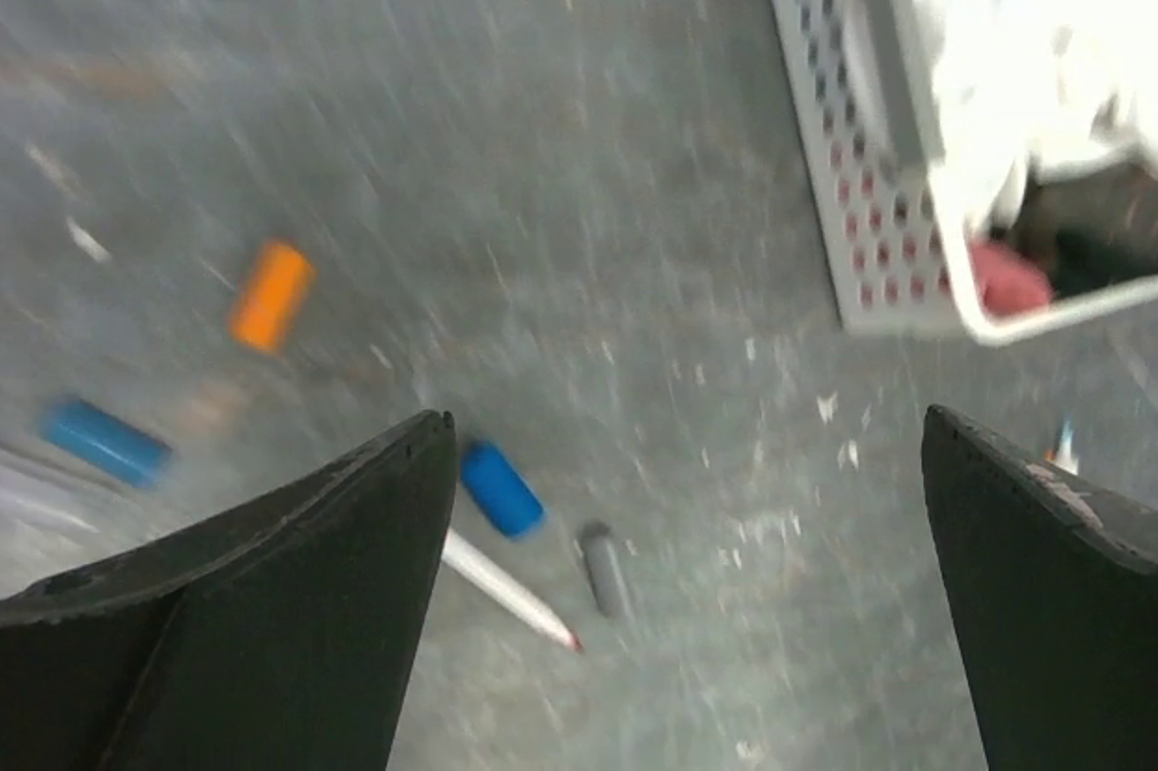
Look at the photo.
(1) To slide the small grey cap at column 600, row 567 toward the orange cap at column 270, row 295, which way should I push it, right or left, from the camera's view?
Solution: left
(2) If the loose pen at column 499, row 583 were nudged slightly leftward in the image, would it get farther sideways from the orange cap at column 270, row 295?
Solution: no
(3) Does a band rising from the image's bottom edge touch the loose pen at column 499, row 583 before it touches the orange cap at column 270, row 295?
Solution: yes
